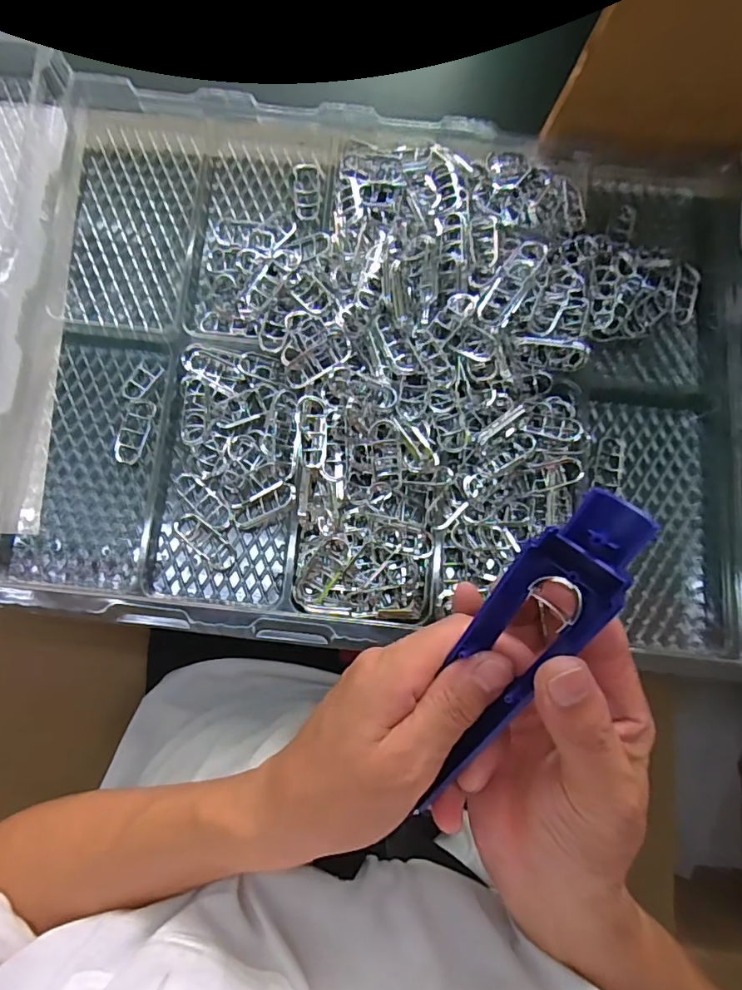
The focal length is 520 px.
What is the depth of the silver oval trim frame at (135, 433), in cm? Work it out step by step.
Endpoints: (143, 400), (125, 465)
Physical span ≈ 5.2 cm
Span in pixels = sqrt((143 - 125)^2 + (465 - 400)^2) = 67 px
Depth = focal length * physical span / span in pixels = 520 * 5.2 / 67 = 40.4 cm
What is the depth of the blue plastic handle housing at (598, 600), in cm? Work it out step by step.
Endpoints: (640, 510), (414, 813)
Physical span ≈ 15.9 cm
Span in pixels = sqrt((640 - 414)^2 + (813 - 510)^2) = 378 px
Depth = focal length * physical span / span in pixels = 520 * 15.9 / 378 = 21.9 cm
